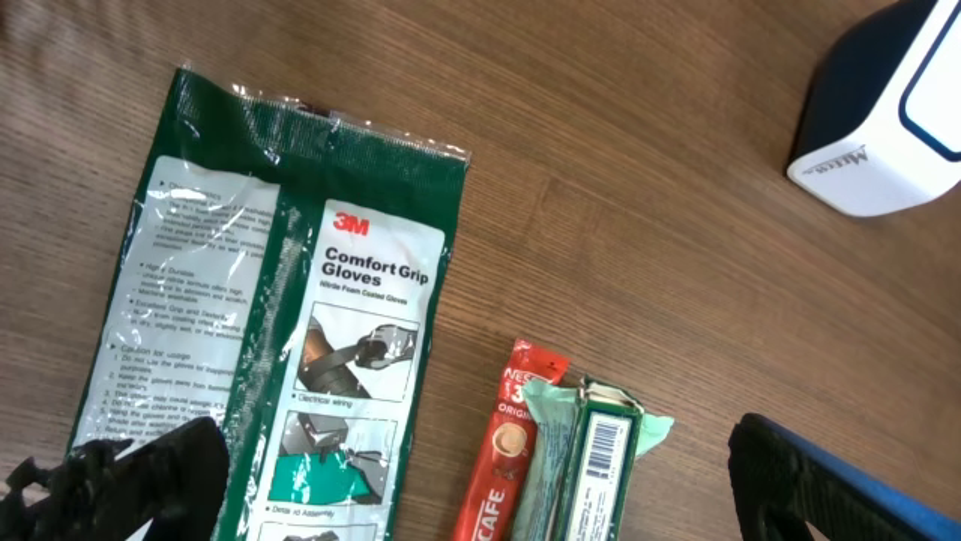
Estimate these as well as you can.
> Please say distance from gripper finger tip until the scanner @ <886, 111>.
around 32.5cm
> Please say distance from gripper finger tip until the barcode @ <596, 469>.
around 12.5cm
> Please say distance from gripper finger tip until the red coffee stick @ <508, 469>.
around 16.9cm
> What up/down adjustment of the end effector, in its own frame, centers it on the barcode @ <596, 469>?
8.9cm down
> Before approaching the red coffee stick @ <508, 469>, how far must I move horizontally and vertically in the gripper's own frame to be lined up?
1.4cm right and 12.8cm down
